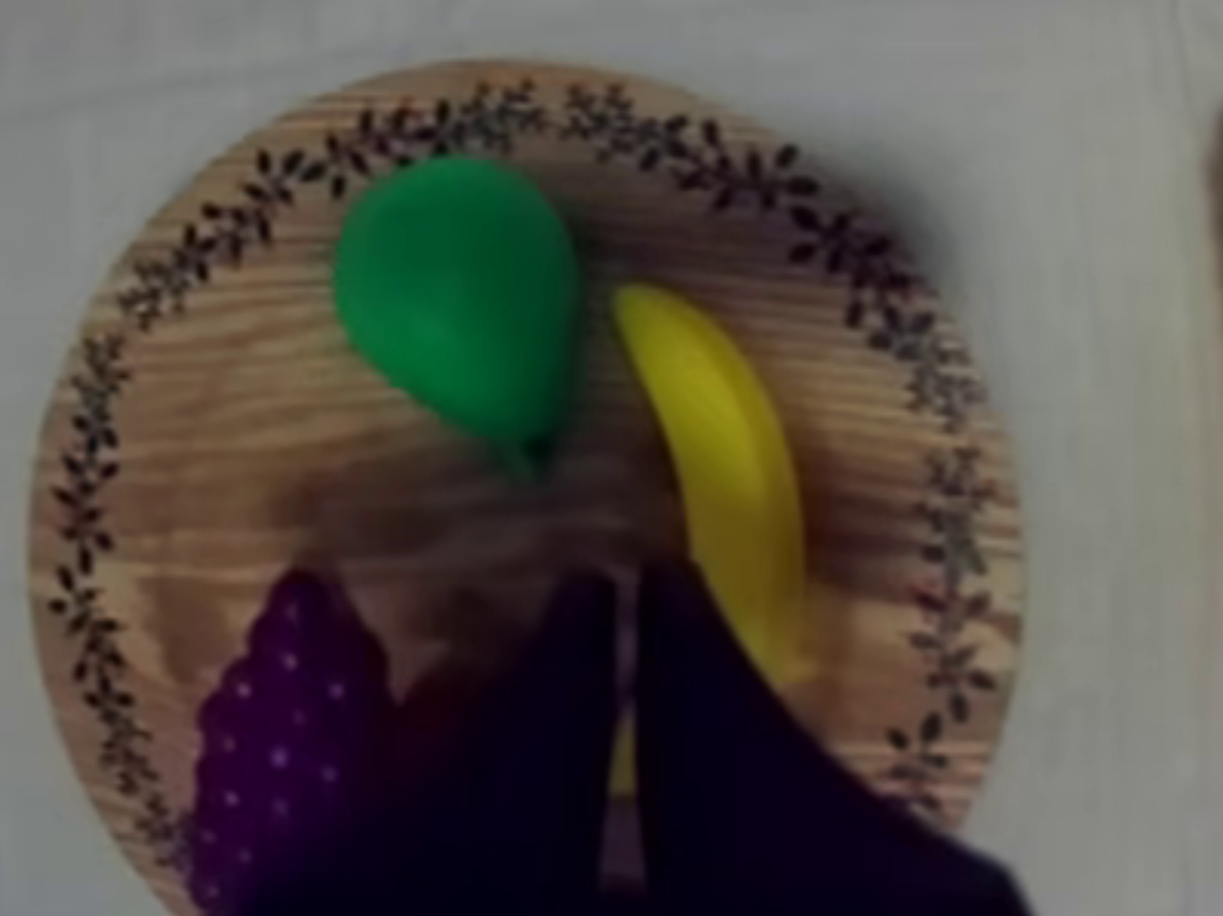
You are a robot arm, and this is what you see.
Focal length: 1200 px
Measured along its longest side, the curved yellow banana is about 103 millimeters.
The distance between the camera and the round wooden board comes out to 344 millimeters.
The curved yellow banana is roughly 29 millimeters across.
